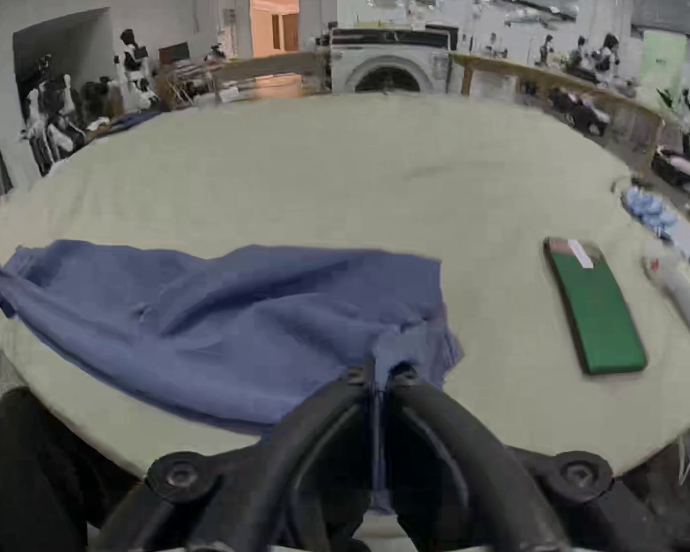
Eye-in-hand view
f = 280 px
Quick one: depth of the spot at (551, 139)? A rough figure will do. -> 511 mm
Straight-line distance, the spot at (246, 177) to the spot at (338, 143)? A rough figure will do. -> 181 mm
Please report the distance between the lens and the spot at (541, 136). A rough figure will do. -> 522 mm
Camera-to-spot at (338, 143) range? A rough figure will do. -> 468 mm
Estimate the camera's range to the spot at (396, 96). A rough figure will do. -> 778 mm
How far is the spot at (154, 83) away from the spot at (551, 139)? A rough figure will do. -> 5001 mm
